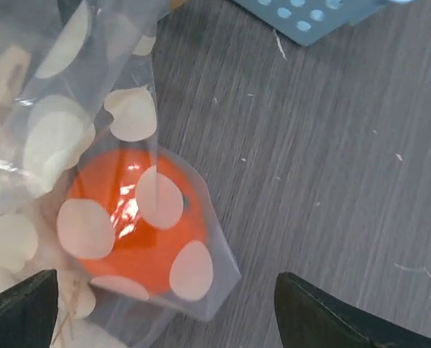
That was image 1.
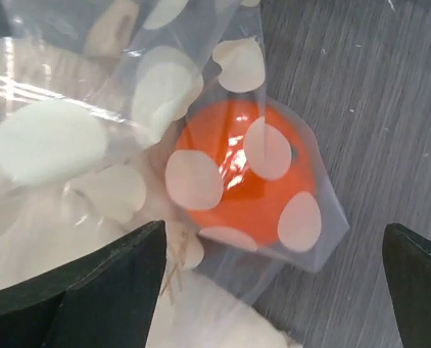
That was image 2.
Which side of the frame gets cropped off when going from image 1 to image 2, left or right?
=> Right.
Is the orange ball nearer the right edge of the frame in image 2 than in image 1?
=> Yes.
